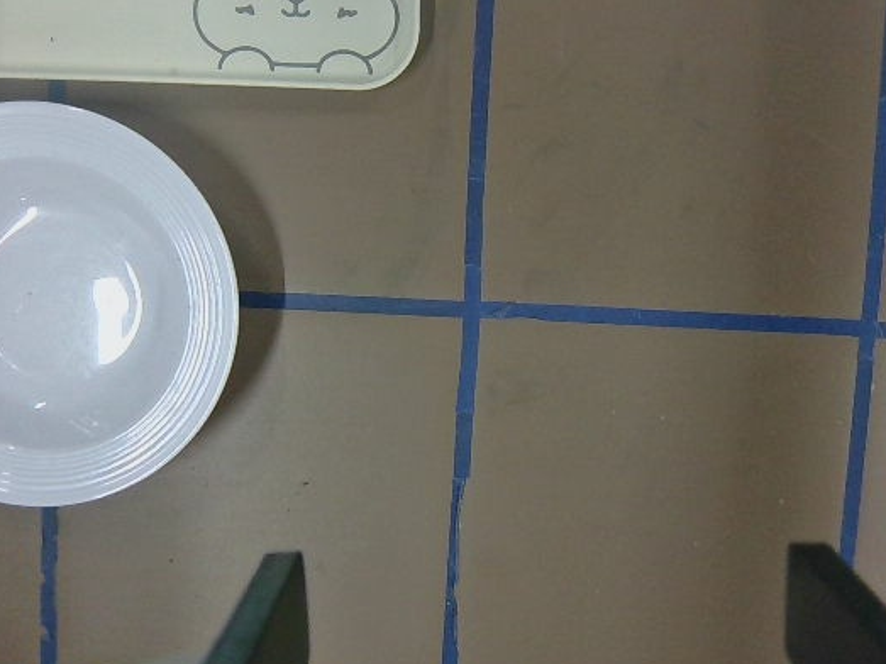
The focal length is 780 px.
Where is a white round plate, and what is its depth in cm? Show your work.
Location: (90, 293)
Edges: (87, 112), (87, 500)
Apparent size = 500 - 112 = 388 px
Real size ~ 22.0 cm
Depth = focal length * real size / apparent size = 780 * 22.0 / 388 = 44.2 cm
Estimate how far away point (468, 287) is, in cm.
46.5
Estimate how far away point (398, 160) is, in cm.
45.9
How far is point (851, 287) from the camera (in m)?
0.470
